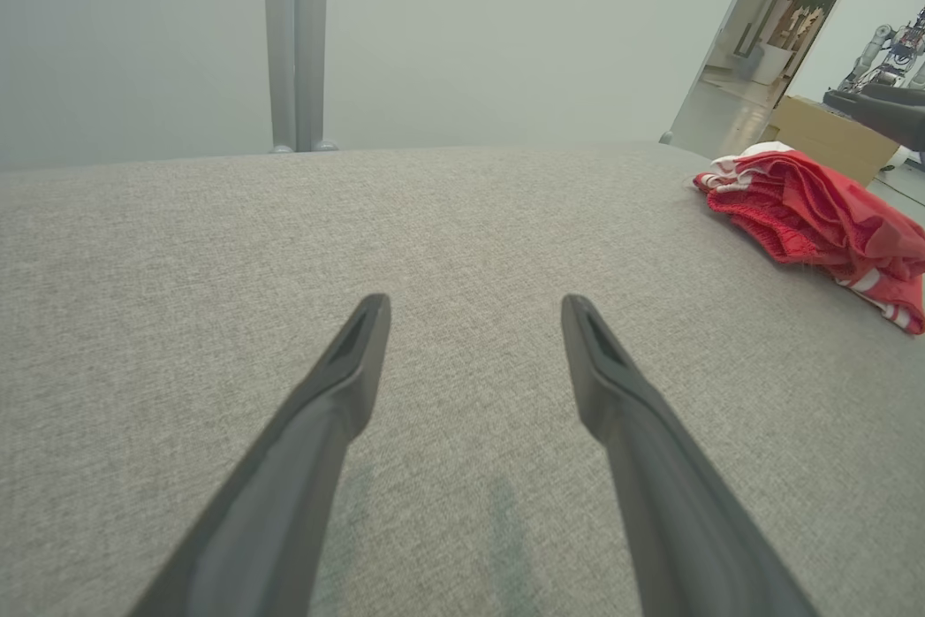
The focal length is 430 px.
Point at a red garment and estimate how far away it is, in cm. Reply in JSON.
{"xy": [821, 224], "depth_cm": 30.1}
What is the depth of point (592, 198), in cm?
34.6
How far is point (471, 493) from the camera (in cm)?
13.8
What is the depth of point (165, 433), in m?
0.131
